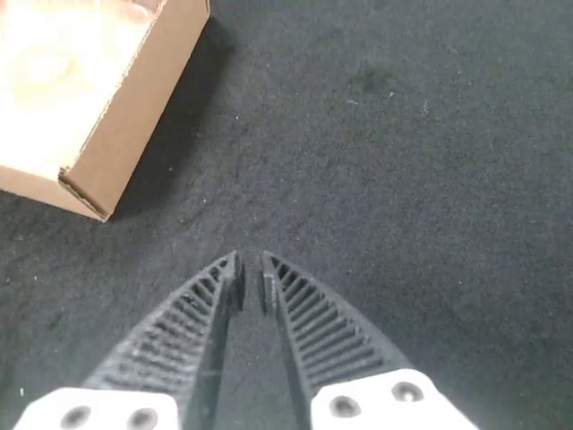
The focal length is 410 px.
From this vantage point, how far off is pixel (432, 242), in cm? 20.9
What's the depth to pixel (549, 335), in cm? 19.1
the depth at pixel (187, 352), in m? 0.091
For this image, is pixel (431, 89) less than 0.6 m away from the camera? yes
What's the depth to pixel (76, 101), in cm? 23.8
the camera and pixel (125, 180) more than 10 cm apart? yes
